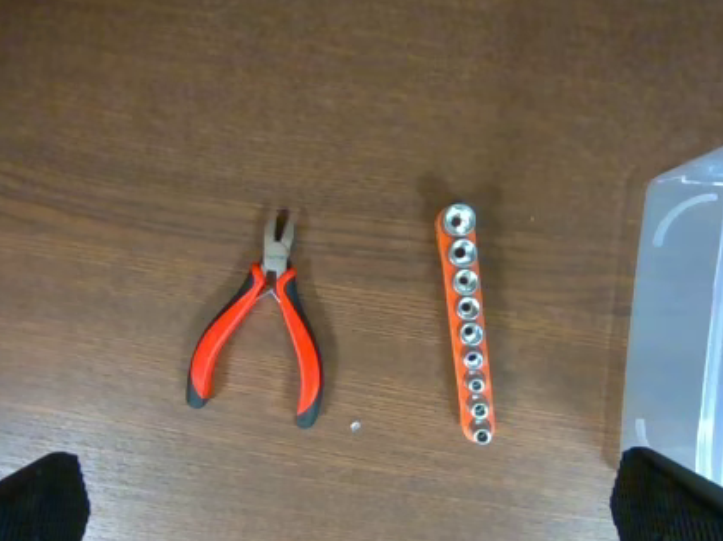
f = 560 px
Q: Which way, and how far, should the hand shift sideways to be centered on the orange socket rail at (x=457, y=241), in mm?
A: Lining my fingers up with the orange socket rail takes a sideways move of 51 mm right.
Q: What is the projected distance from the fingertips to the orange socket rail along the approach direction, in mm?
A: Ignoring sideways offset, the orange socket rail is ahead of the fingertips along the tool axis by 182 mm.
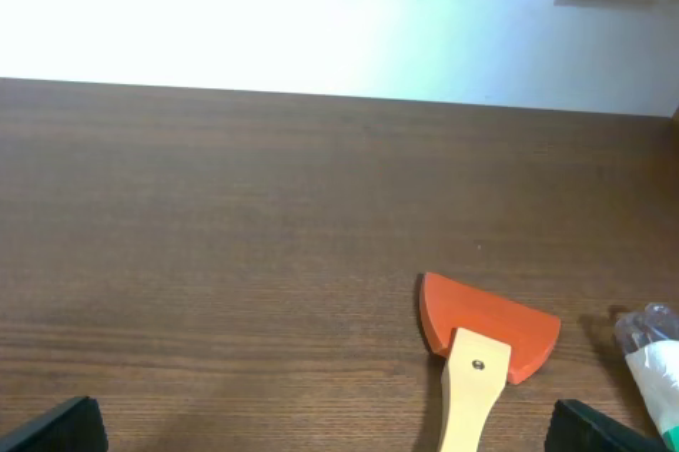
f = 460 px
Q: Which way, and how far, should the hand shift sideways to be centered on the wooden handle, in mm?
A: Lining my fingers up with the wooden handle takes a sideways move of 94 mm right.
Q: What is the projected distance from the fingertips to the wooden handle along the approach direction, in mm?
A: Ignoring sideways offset, the wooden handle is ahead of the fingertips along the tool axis by 155 mm.
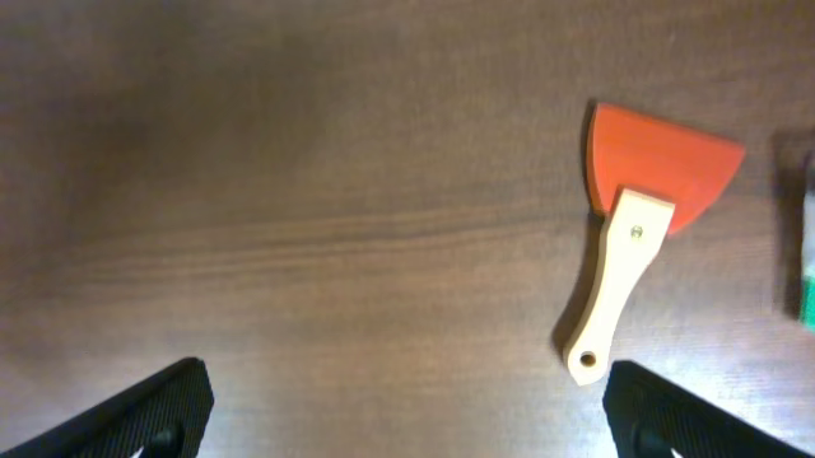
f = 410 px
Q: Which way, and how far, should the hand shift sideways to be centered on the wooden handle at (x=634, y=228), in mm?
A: Lining my fingers up with the wooden handle takes a sideways move of 149 mm right.
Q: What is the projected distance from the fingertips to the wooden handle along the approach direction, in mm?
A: Ignoring sideways offset, the wooden handle is ahead of the fingertips along the tool axis by 172 mm.
